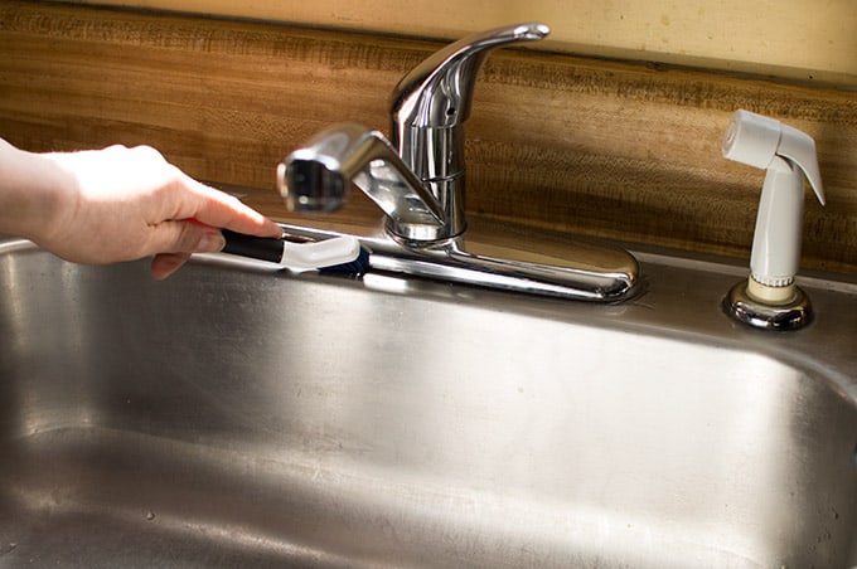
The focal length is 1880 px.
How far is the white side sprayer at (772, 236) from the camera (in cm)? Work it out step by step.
Edges: (773, 118), (774, 330)
True size ≈ 12.2 cm
Size in the image = √((774 - 773)² + (330 - 118)²) = 212 px
Depth = focal length × true size / size in the image = 1880 × 12.2 / 212 = 108.2 cm
